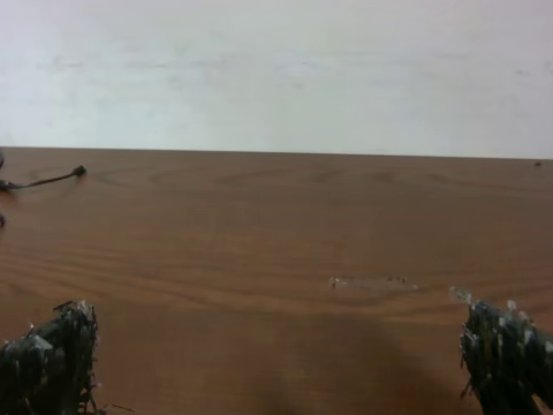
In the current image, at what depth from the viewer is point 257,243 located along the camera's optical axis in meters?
0.409

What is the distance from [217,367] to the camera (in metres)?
0.278

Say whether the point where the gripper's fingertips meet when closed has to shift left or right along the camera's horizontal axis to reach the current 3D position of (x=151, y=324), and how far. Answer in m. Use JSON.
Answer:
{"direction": "left", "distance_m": 0.104}

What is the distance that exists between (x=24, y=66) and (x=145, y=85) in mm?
203

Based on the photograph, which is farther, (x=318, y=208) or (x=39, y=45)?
(x=39, y=45)

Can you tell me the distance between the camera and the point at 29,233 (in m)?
0.431

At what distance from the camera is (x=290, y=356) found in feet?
0.936

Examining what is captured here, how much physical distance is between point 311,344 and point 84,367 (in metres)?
0.229

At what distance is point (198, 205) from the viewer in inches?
18.83

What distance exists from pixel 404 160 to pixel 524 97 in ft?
0.608

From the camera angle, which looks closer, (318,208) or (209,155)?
(318,208)

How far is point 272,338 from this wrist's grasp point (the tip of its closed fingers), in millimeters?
217

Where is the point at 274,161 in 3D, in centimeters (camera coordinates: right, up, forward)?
(-0.3, 7.2, 58.9)

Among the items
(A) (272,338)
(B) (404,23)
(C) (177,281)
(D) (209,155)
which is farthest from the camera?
(D) (209,155)

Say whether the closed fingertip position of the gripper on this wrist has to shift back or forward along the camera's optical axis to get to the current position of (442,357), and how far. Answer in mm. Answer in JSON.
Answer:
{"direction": "forward", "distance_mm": 188}

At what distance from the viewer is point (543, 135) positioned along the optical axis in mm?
563

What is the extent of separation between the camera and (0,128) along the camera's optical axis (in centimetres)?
65.0

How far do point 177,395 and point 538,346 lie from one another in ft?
0.806

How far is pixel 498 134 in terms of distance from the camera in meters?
0.569

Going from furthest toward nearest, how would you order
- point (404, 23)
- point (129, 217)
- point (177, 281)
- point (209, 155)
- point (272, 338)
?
1. point (209, 155)
2. point (404, 23)
3. point (129, 217)
4. point (177, 281)
5. point (272, 338)

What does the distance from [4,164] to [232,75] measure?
15.85 inches

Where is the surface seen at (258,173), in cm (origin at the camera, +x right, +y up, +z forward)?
(-2.7, 5.0, 55.4)

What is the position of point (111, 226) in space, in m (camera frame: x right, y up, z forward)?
(-0.197, -0.023, 0.441)

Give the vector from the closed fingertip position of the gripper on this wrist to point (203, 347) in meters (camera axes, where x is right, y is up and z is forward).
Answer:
(-0.056, -0.076, 0.198)

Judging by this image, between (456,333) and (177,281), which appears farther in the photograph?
(177,281)

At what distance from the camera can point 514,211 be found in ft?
1.499

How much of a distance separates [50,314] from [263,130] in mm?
396
